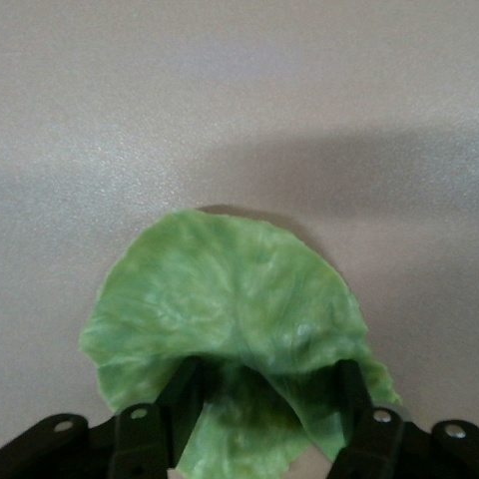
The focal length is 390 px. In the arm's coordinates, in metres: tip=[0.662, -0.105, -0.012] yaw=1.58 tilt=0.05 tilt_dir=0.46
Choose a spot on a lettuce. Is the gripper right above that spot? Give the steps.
Lettuce: at (228, 289)
Where the gripper would land: (270, 390)
Error right in the picture ≈ -0.013 m
Error up in the picture ≈ 0.050 m
Picture right, in the arm's axes = (cos(yaw), sin(yaw)) = (cos(1.58), sin(1.58)) = (-0.009, 1.000)
Picture up, in the arm's axes = (-sin(yaw), cos(yaw)) = (-1.000, -0.009)
Move = error right · picture right + error up · picture up = -0.013 · (-0.009, 1.000) + 0.050 · (-1.000, -0.009) = (-0.050, -0.013) m
Target = tip + move = (0.662, -0.105) + (-0.050, -0.013) = (0.612, -0.118) m
Distance to move = √((-0.050)² + (-0.013)²) = 0.052 m
Lined up (within 0.02 m)? 0.052 ≥ 0.02, so no
